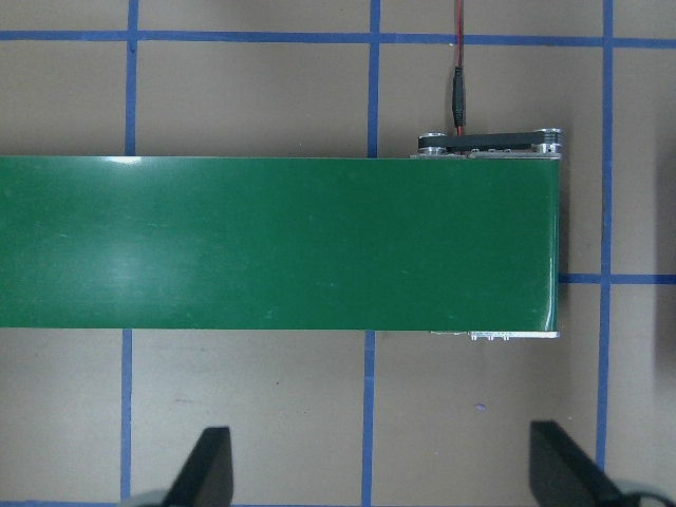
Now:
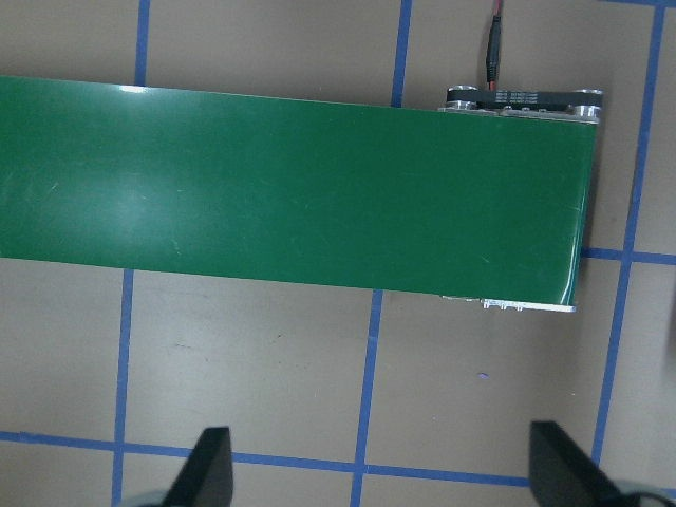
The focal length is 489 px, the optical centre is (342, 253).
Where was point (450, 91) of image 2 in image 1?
[421, 139]
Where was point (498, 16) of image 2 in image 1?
[459, 67]
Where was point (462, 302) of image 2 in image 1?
[450, 337]
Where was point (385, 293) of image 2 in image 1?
[376, 333]
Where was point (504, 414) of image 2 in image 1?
[504, 443]
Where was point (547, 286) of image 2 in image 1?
[530, 314]
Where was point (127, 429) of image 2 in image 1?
[133, 488]
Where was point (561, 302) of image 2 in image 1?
[545, 329]
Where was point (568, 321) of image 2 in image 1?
[556, 347]
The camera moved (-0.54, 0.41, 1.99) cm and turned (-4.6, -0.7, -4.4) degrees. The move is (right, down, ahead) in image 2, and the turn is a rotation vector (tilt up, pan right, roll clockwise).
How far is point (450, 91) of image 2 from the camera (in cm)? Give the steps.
Same point in image 1: (421, 139)
Lens distortion: small
Without the rotation = (421, 139) rotated by (4.6, 0.7, 4.4) degrees = (439, 103)
Shift in y = 103 - 91 = 12 px
Pixels from centre = 103 - 253 = -150 px
Depth = (focal length * move down - pixels from centre * move ahead) / shift = (489 * 0.41 - (-150) * 1.99) / 12 = (200.49 - (-298.5)) / 12 = 498.99 / 12 = 41.6 cm
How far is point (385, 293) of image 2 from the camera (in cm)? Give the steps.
Same point in image 1: (376, 333)
Lens distortion: small
Without the rotation = (376, 333) rotated by (4.6, 0.7, 4.4) degrees = (377, 296)
Shift in x = 377 - 385 = -8 px, too small to triangulate
Estimated depth ~ 47.1 cm
